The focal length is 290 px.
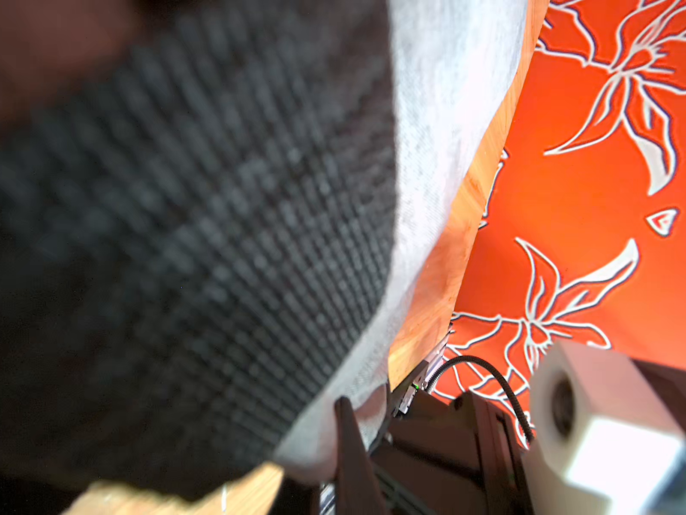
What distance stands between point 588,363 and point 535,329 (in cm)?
58.6

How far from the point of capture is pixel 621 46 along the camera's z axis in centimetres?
54.0

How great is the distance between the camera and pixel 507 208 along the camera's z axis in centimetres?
62.4

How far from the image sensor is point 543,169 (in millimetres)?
594

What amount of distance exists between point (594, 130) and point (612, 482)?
0.66 m

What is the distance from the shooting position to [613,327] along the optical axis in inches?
21.40

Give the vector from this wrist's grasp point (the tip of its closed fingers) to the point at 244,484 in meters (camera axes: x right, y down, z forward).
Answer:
(-0.043, 0.060, 0.050)

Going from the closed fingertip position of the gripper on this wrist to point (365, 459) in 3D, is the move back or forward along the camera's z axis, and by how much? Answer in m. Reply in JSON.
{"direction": "back", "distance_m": 0.026}

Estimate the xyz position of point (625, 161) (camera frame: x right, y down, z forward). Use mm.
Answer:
(487, -157, 537)

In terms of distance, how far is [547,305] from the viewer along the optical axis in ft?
1.93

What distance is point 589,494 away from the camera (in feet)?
0.33

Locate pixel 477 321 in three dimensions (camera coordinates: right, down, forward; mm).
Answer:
(286, 128, 649)

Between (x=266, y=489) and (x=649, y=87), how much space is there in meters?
0.77

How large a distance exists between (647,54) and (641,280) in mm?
360

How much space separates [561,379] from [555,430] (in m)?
0.01

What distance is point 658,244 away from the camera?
1.694 feet

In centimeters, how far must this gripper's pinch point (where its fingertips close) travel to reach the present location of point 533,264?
63.3

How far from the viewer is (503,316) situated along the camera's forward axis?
2.052 ft

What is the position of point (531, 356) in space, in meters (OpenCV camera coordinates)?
(0.367, 0.181, 0.602)

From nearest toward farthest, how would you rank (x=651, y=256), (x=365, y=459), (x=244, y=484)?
(x=365, y=459)
(x=244, y=484)
(x=651, y=256)

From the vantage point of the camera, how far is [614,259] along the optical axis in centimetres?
54.3

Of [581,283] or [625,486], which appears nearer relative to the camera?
[625,486]

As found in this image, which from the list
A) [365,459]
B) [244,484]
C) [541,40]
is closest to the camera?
[365,459]

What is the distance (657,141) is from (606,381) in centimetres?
64.9

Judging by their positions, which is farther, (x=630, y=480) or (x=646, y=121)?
(x=646, y=121)

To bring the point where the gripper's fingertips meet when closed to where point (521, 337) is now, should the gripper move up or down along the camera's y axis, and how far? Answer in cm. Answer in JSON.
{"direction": "down", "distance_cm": 10.0}

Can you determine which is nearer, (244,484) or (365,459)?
(365,459)
